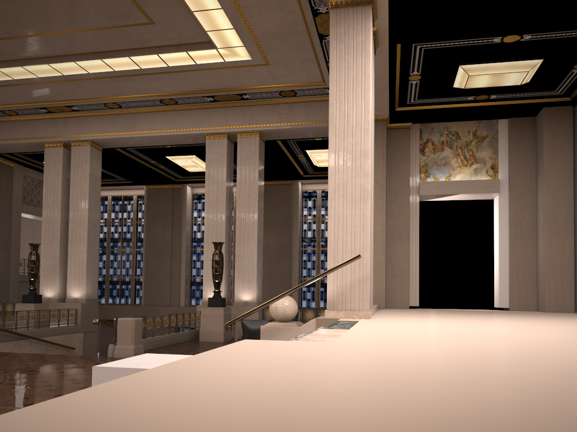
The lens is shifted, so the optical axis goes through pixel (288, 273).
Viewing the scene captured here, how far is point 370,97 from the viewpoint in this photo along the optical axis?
8202mm

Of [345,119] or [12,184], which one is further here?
[12,184]

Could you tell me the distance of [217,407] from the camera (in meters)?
1.73

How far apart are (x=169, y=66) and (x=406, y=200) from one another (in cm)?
747

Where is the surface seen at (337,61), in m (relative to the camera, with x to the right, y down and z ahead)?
(0.82, -3.56, 8.34)

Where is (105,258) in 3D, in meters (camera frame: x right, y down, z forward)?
(-8.99, -0.71, 24.34)

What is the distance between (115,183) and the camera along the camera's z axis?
923 inches

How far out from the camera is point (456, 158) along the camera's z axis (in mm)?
14156

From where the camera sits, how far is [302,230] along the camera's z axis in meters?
22.4

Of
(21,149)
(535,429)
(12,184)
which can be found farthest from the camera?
(12,184)

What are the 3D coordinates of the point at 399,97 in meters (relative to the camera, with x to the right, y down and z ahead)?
(2.89, -4.57, 12.91)

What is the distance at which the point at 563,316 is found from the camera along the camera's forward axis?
33.9 feet

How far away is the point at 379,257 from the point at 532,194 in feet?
14.9

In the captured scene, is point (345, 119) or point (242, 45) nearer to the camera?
point (345, 119)

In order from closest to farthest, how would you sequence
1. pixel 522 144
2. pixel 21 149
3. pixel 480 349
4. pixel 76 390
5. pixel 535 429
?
pixel 535 429, pixel 480 349, pixel 76 390, pixel 522 144, pixel 21 149

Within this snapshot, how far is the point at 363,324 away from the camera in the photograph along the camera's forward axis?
6.53 meters

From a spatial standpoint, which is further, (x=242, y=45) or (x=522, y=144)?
(x=522, y=144)

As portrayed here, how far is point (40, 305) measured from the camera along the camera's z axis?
49.4 ft

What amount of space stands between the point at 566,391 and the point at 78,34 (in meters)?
13.0

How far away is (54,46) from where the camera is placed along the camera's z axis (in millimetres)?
12353

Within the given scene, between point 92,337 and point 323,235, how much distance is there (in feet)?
34.8

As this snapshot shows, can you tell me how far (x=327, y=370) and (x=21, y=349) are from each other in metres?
13.2

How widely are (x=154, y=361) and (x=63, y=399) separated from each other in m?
2.11
